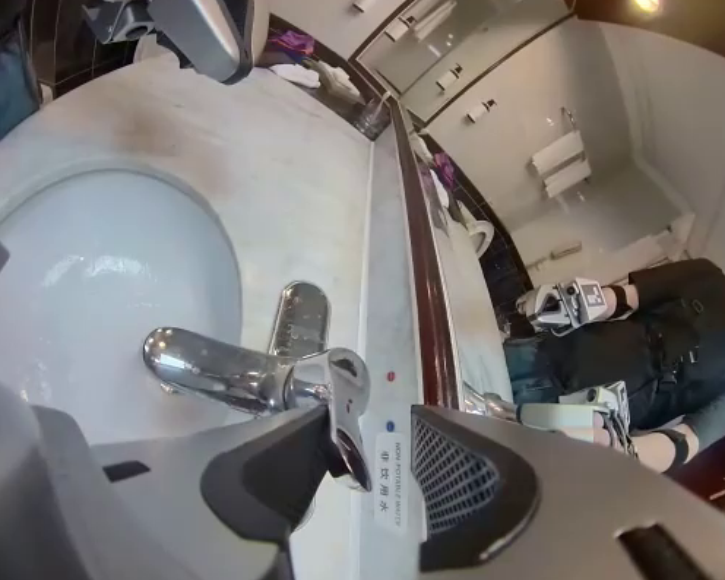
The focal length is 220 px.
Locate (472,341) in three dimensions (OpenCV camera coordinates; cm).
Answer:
(28.5, 13.4, 52.5)

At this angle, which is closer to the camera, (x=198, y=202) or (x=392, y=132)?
(x=198, y=202)

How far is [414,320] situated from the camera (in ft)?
0.77

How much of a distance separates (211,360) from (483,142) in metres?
1.58

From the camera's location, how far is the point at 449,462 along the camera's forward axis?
0.06 metres

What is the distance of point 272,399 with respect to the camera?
0.461ft

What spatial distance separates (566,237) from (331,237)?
176.2 cm

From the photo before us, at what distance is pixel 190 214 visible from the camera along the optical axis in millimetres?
239

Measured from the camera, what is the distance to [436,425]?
0.247ft

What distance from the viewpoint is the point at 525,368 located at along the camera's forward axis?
0.57 metres

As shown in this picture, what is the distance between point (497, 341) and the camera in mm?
652

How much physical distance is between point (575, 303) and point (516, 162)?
4.250ft

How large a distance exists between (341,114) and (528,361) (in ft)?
3.33

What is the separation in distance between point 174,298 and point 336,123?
64.8cm

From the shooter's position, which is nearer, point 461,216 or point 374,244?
point 374,244

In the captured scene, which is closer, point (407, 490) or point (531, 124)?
point (407, 490)

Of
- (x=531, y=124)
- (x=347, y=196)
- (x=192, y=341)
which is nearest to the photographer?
(x=192, y=341)

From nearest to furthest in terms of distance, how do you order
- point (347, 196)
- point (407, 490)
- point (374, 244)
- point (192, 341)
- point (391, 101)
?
point (192, 341) < point (407, 490) < point (374, 244) < point (347, 196) < point (391, 101)

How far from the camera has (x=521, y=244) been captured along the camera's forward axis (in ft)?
4.95

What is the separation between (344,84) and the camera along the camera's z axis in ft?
2.18

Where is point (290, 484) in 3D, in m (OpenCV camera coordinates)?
(-0.030, 0.077, 0.069)

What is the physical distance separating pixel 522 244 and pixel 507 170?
0.62 metres

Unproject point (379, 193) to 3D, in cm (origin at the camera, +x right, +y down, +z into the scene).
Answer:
(3.5, -20.9, 45.2)
